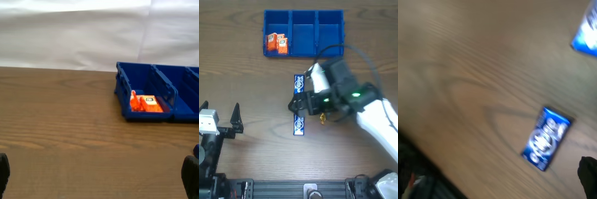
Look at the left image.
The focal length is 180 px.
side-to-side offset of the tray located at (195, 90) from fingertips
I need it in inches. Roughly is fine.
right: 9
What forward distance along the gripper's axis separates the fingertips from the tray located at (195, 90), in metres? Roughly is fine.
0.35
